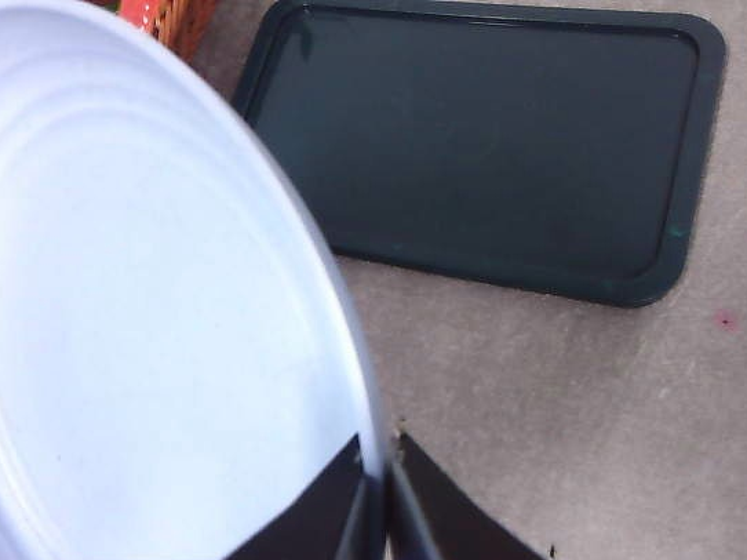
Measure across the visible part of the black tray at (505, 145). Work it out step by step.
True span ~ 26.9 cm
Opposite edges: (238, 87), (702, 169)
Span in the image = sqrt((702 - 238)**2 + (169 - 87)**2) = 471 px
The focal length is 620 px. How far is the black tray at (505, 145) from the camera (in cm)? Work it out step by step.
Distance from the camera = focal length * true span / span in the image = 620 * 26.9 / 471 = 35.4 cm
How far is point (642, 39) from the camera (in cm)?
33.7
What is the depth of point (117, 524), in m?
0.194
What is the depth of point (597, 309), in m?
0.307
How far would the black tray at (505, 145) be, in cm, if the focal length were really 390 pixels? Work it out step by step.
Distance from the camera = focal length * true span / span in the image = 390 * 26.9 / 471 = 22.3 cm
